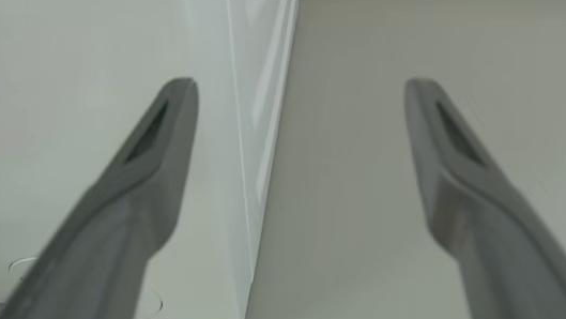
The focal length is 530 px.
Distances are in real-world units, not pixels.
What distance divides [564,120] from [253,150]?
0.421 meters

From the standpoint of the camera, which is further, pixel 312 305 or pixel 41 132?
pixel 312 305

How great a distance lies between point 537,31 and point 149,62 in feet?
2.193

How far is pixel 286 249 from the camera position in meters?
0.535

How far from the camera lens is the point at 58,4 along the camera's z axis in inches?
7.74

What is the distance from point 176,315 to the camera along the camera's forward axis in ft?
1.449

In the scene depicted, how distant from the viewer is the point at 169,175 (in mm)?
91

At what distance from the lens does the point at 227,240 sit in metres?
0.348

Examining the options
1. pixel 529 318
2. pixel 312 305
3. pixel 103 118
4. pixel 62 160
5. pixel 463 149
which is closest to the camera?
pixel 529 318

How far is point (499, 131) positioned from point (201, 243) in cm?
41.7

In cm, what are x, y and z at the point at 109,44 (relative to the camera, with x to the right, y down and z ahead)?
(-7.1, -4.7, 21.0)

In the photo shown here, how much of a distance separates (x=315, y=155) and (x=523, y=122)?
25.5 cm

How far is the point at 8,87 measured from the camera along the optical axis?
240 mm

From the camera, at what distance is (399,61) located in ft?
2.272

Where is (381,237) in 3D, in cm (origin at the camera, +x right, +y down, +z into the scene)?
(9.7, 7.5, 54.0)

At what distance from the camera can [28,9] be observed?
0.656 feet

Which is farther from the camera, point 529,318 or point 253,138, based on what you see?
point 253,138

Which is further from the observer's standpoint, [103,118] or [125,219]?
[103,118]

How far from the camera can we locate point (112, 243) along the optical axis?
7.7 cm

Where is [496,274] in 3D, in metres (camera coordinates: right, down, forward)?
(0.029, 0.016, 0.075)

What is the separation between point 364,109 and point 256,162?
25.1 cm

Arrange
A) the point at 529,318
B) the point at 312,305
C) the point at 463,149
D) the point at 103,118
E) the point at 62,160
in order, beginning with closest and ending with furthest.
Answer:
the point at 529,318, the point at 463,149, the point at 103,118, the point at 62,160, the point at 312,305

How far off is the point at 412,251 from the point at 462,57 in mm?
302
